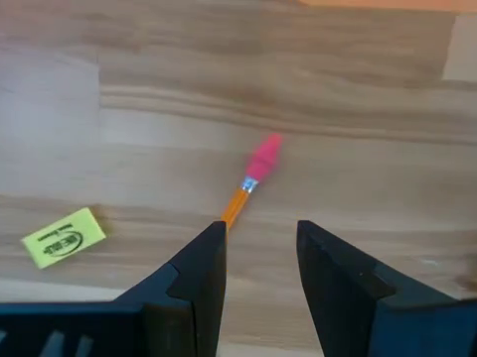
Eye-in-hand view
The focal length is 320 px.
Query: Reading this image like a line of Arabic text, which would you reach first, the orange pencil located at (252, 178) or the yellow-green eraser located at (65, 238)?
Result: the orange pencil
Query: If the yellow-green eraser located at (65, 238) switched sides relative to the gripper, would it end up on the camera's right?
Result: yes
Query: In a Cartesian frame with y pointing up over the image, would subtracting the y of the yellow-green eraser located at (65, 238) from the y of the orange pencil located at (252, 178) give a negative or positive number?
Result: positive
